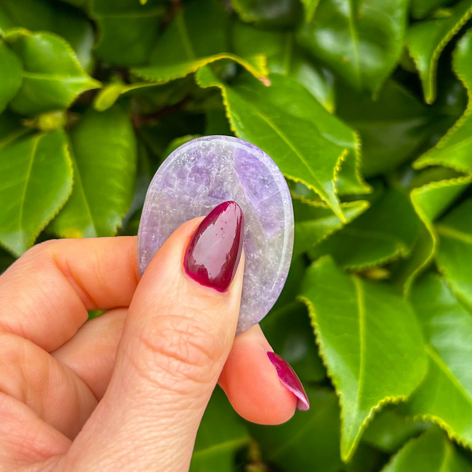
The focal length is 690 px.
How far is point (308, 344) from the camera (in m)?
0.197
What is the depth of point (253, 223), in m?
0.148
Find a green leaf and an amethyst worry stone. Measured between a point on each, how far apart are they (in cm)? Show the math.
Green leaf: at (363, 344), depth ~ 17.6 cm
Amethyst worry stone: at (214, 187), depth ~ 14.8 cm
Offset across the image ~ 5.4 cm
Depth offset = 17.6 - 14.8 = 2.8 cm
Straight-line distance = sqrt(offset across the image**2 + depth offset**2) = sqrt(5.4**2 + 2.8**2) = 6.1 cm
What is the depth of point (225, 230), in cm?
13.6
